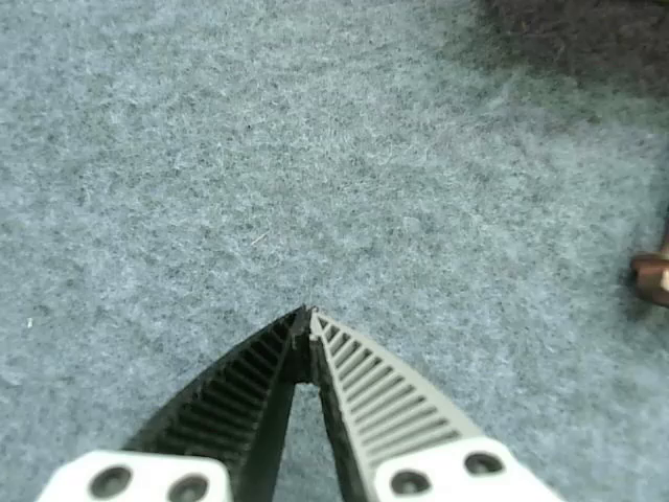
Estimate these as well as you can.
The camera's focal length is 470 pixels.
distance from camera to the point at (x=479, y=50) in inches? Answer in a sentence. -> I'd estimate 5.6 inches.
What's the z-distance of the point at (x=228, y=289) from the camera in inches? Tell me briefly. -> Estimated at 5.5 inches.
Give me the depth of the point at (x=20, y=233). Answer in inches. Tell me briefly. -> Approximately 5.8 inches.
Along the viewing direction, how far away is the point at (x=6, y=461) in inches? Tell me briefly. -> Roughly 5.5 inches from the viewpoint.
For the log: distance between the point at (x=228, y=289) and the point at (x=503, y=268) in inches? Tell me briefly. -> Best guess: 3.2 inches.
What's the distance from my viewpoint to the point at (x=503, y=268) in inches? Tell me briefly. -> Depth: 5.3 inches.
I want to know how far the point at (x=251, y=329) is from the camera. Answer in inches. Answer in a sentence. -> The point at (x=251, y=329) sits about 5.5 inches away.
